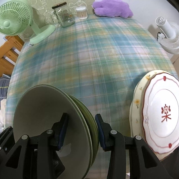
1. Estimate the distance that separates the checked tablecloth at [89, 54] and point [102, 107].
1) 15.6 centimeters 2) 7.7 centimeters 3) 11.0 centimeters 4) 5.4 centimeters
1
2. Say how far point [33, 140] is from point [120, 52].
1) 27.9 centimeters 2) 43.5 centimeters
1
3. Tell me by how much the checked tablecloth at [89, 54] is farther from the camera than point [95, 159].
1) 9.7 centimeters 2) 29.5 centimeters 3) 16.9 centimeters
1
